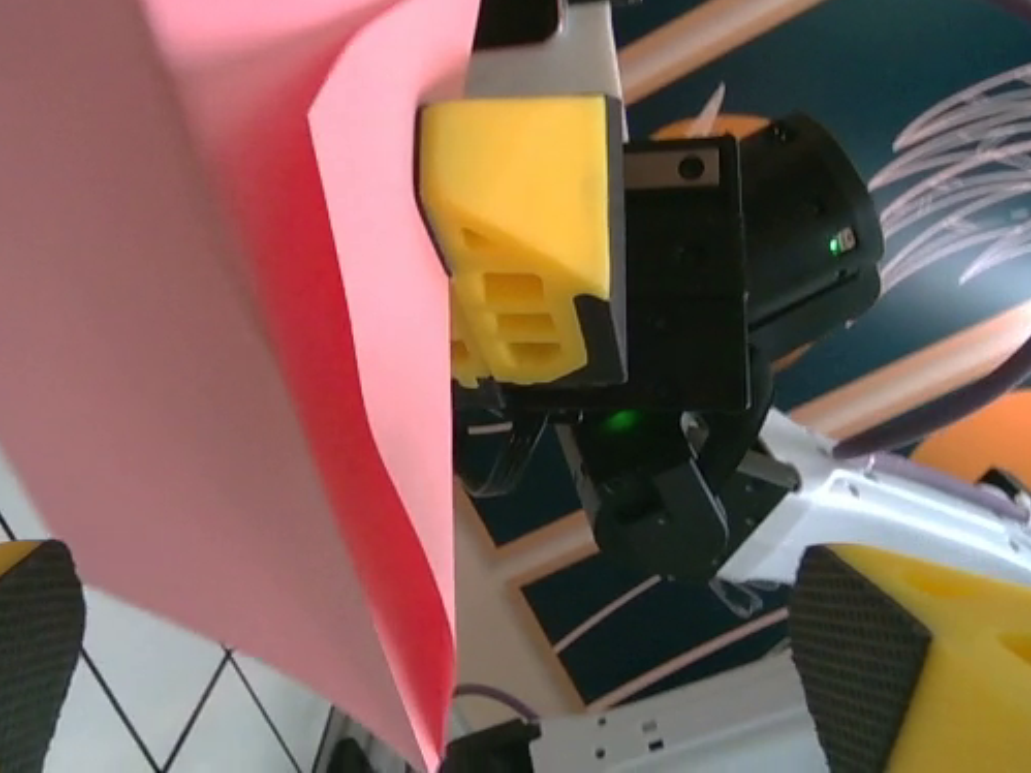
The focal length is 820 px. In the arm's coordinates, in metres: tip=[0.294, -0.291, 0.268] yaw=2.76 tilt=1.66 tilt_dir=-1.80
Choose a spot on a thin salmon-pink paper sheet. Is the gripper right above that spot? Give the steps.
Thin salmon-pink paper sheet: pixel (122, 29)
Going straight down, the gripper lands at: (409, 592)
Gap right in the image ≈ -0.066 m
Gap up in the image ≈ -0.006 m (measured parallel to the ground, though from here the point appears above the landing spot)
Image right, in the arm's axes = (cos(yaw), sin(yaw)) = (cos(2.76), sin(2.76)) = (-0.928, 0.372)
Image up, in the arm's axes = (-sin(yaw), cos(yaw)) = (-0.372, -0.928)
Move = gap right × image right + gap up × image up = -0.066 × (-0.928, 0.372) + (-0.006) × (-0.372, -0.928) = (0.063, -0.019) m
New position = tip + move = (0.294, -0.291) + (0.063, -0.019) = (0.357, -0.310) m
Length of the move = √(0.063² + (-0.019)²) = 0.066 m
Lined up (within 0.02 m)? 0.066 ≥ 0.02, so no
